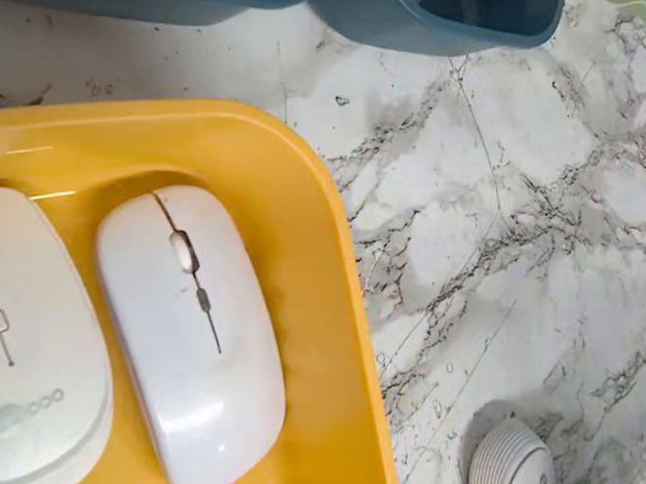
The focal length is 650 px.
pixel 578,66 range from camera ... 18.5 inches
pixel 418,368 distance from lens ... 13.7 inches
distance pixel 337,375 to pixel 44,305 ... 4.1 inches
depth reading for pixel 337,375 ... 9.9 inches
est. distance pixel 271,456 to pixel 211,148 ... 5.0 inches
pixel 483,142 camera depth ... 15.4 inches
